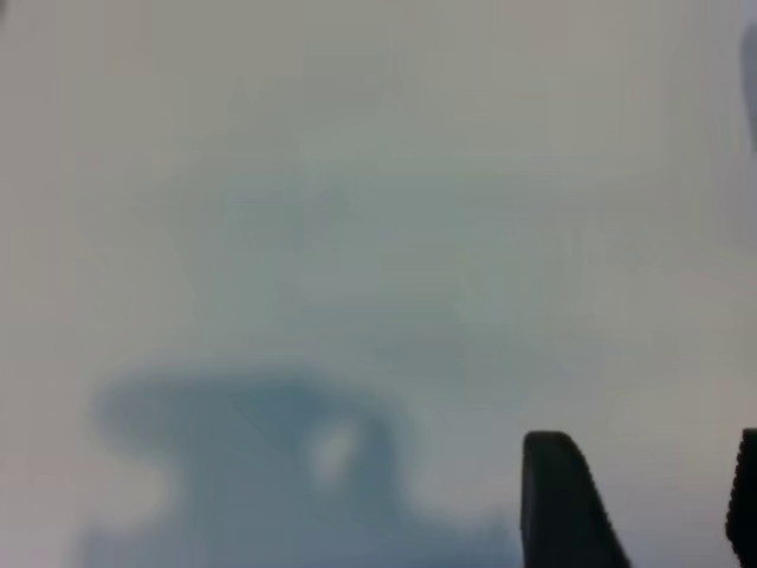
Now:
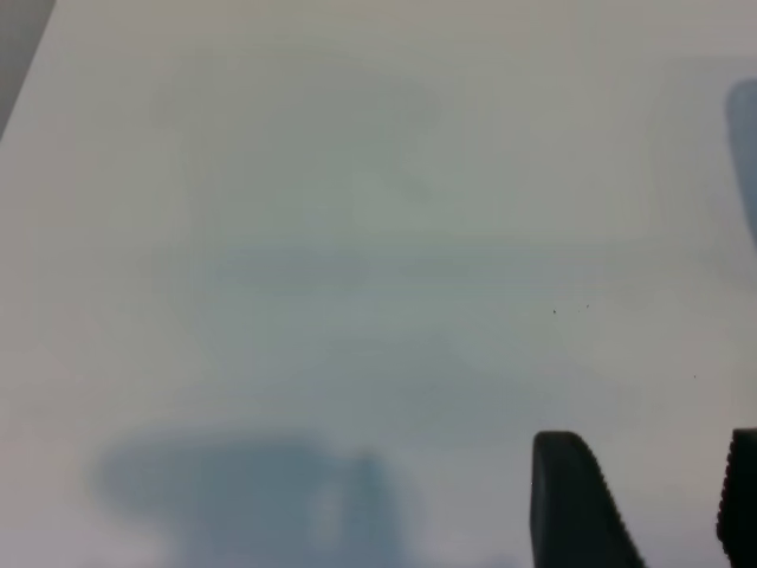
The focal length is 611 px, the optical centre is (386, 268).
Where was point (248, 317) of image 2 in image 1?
[241, 273]
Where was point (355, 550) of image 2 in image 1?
[354, 512]
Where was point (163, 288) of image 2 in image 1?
[151, 242]
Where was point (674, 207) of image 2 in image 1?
[690, 155]
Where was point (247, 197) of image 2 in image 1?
[237, 143]
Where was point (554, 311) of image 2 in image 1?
[560, 267]
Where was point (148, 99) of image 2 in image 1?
[128, 34]
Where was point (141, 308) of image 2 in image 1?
[129, 263]
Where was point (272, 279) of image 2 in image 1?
[265, 233]
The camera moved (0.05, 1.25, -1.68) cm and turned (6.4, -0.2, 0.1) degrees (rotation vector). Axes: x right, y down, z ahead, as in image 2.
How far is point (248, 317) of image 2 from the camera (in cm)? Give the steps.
Same point in image 1: (241, 273)
Lens distortion: small
Corrected for the turn = (241, 273) rotated by (-6.4, 0.2, -0.1) degrees = (242, 342)
Parallax in y = 342 - 317 = 25 px
Pixels from centre = 342 - 268 = 74 px
Depth = (focal length * move down - pixels from centre * move ahead) / parallax = (611 * 1.25 - 74 * (-1.68)) / 25 = (763.75 - (-124.32)) / 25 = 888.07 / 25 = 35.5 cm
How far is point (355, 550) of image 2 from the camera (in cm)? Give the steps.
Same point in image 1: (354, 512)
Lens distortion: small
Corrected for the turn = (354, 512) rotated by (-6.4, 0.2, -0.1) degrees = (355, 595)
Parallax in y = 595 - 550 = 45 px
Pixels from centre = 595 - 268 = 327 px
Depth = (focal length * move down - pixels from centre * move ahead) / parallax = (611 * 1.25 - 327 * (-1.68)) / 45 = (763.75 - (-549.36)) / 45 = 1313.11 / 45 = 29.2 cm
